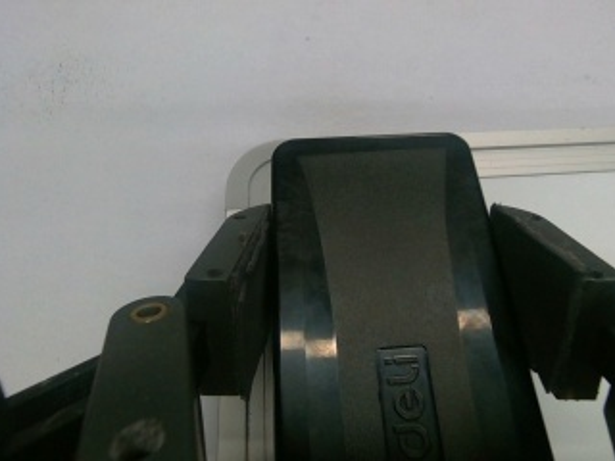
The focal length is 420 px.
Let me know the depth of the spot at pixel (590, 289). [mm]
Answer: About 63 mm.
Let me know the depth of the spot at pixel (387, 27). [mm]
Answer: About 180 mm.
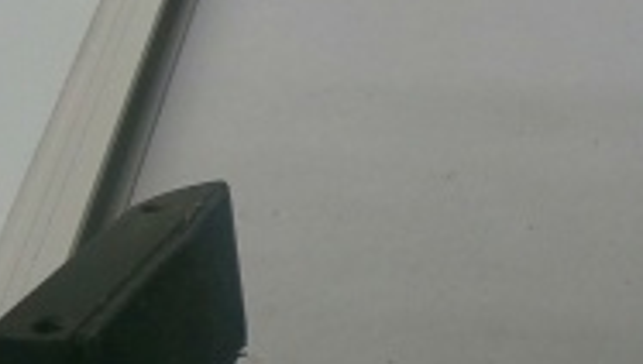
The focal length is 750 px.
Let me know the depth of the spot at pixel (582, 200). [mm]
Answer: About 154 mm.
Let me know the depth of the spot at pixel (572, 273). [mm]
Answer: About 145 mm.
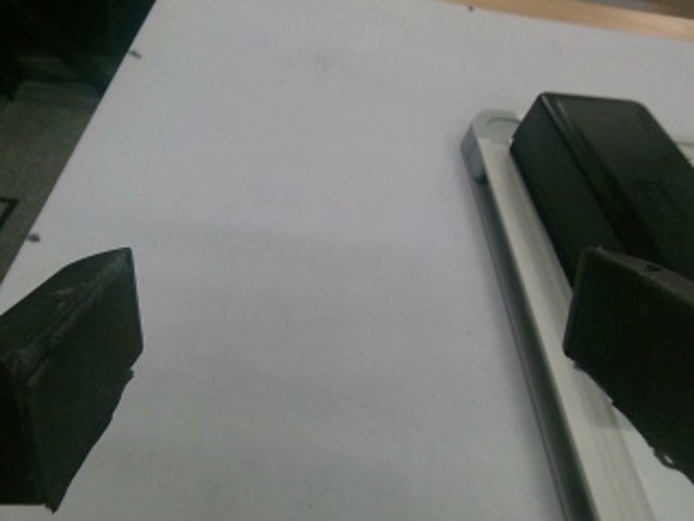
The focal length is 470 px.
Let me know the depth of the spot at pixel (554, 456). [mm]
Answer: About 144 mm.
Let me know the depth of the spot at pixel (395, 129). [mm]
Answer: About 232 mm.
